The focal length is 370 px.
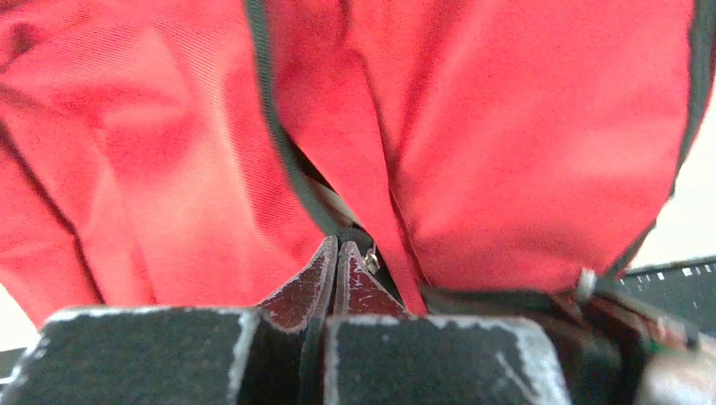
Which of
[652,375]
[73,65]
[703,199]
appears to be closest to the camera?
[652,375]

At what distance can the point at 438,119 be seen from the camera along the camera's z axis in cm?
20.9

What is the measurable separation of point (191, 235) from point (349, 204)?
10.1 cm

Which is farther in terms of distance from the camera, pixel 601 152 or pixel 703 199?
pixel 703 199

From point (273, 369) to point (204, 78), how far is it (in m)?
0.184

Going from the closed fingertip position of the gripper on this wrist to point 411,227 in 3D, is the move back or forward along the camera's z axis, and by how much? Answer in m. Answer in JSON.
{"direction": "forward", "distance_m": 0.075}

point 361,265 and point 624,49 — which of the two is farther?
point 624,49

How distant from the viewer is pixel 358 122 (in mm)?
210

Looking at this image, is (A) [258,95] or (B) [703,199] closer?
(A) [258,95]

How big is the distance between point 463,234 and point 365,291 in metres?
0.148

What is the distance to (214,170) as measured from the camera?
0.209 metres

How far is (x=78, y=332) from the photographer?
1.29 inches

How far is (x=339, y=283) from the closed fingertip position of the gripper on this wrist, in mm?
53

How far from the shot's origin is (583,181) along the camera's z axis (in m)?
0.215

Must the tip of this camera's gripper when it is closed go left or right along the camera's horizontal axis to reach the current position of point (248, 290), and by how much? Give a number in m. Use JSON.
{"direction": "left", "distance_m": 0.063}

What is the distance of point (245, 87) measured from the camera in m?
0.191

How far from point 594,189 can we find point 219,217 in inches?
8.85

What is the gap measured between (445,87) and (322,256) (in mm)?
133

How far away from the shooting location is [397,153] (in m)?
0.219

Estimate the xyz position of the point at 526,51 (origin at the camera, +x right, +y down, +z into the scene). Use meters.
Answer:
(0.093, -0.084, 0.199)

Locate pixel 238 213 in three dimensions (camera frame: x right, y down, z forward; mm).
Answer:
(-69, 5, 213)

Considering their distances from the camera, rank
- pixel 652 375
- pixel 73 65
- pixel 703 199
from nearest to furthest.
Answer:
pixel 652 375 < pixel 73 65 < pixel 703 199

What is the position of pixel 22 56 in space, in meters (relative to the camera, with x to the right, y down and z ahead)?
(-0.179, -0.080, 0.194)

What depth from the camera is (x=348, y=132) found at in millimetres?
209

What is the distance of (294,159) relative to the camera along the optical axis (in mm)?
211

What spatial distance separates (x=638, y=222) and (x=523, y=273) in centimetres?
7.7

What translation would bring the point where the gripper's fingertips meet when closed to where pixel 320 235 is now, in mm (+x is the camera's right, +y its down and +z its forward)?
(-16, 1, 73)
